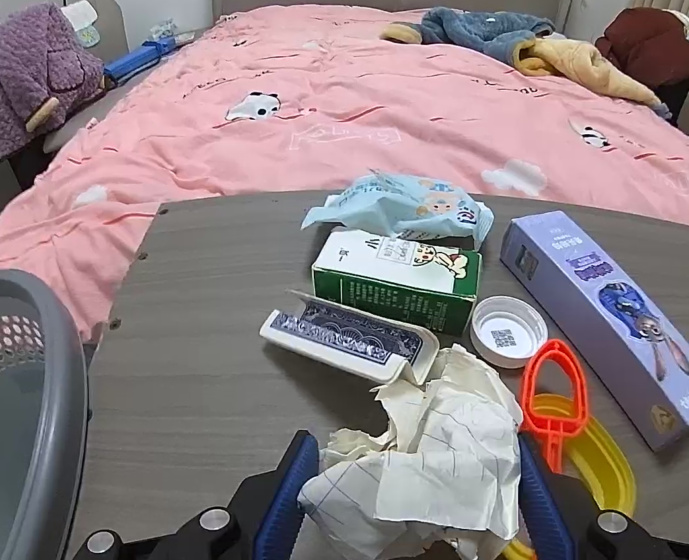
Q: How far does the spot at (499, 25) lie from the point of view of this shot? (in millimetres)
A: approx. 1046 millimetres
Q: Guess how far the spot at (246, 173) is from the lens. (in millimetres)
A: approx. 474 millimetres
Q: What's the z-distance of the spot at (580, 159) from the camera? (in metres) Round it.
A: approx. 0.49 metres
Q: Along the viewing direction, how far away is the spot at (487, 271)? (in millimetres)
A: approx. 234 millimetres
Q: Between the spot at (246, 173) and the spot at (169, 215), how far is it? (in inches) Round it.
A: approx. 8 inches
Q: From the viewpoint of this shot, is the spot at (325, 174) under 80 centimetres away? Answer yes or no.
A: yes
